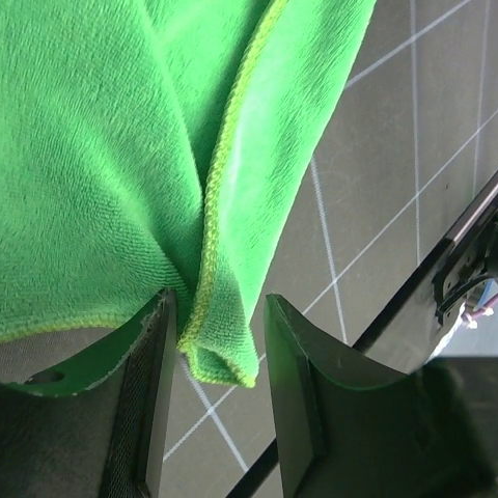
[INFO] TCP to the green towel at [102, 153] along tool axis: 1.9 cm
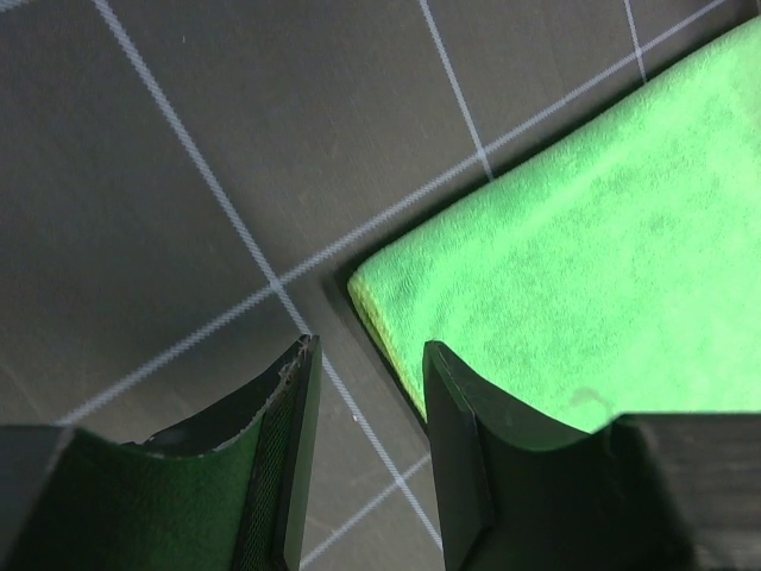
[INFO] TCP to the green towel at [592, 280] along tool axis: 7.6 cm
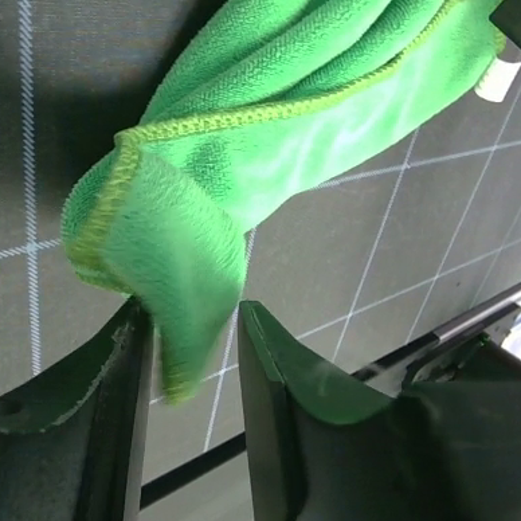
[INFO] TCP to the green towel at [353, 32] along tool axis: 8.3 cm
